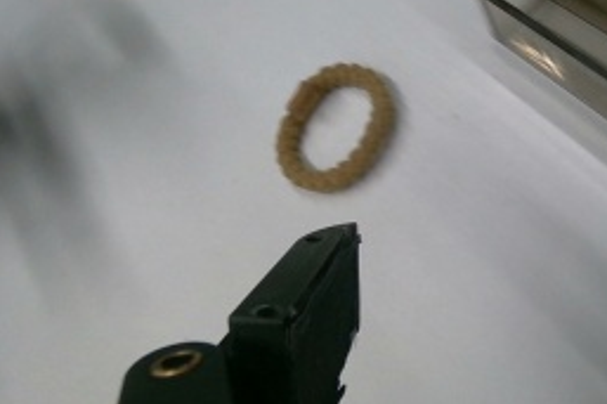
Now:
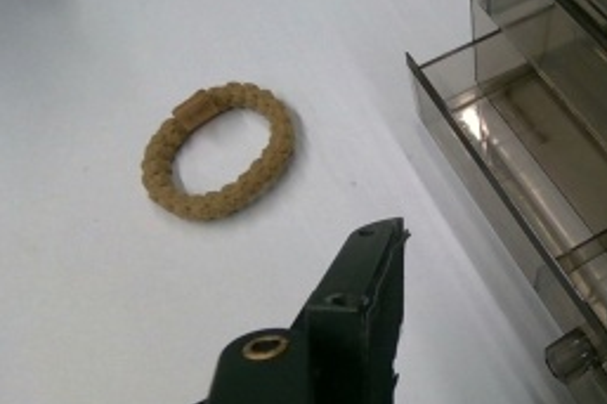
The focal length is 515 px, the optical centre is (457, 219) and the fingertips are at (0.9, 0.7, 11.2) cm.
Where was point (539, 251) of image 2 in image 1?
out of view
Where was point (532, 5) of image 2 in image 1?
out of view
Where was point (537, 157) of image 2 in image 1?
out of view
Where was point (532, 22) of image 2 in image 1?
out of view
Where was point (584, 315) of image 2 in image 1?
out of view
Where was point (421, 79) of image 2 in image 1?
out of view
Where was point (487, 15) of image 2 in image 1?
out of view
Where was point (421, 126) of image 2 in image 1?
[499, 46]
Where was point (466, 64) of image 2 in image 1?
out of view
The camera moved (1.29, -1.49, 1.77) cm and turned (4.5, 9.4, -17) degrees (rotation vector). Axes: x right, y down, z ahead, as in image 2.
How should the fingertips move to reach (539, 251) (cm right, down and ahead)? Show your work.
Same point in image 1: out of view, so can't triangulate
Depth: about 12.7 cm
Right of the camera = (x - centre x) * depth / focal length = (539 - 457) * 12.7 / 515 = 2.0 cm
Down from the camera = (y - centre y) * depth / focal length = (251 - 219) * 12.7 / 515 = 0.8 cm
Offset = (right, down, depth) - fingertips = (2.0, 0.8, 12.7) - (0.9, 0.7, 11.2) = (1.1, 0.1, 1.5) cm
Would the fingertips close on that exact spot? maybe
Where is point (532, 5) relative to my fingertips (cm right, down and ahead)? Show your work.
Same point in image 1: out of view, so can't triangulate
Depth: about 11.8 cm
Right of the camera = (x - centre x) * depth / focal length = (532 - 457) * 11.8 / 515 = 1.7 cm
Down from the camera = (y - centre y) * depth / focal length = (5 - 219) * 11.8 / 515 = -4.9 cm
Offset = (right, down, depth) - fingertips = (1.7, -4.9, 11.8) - (0.9, 0.7, 11.2) = (0.8, -5.6, 0.6) cm
Would the fingertips close on that exact spot? no
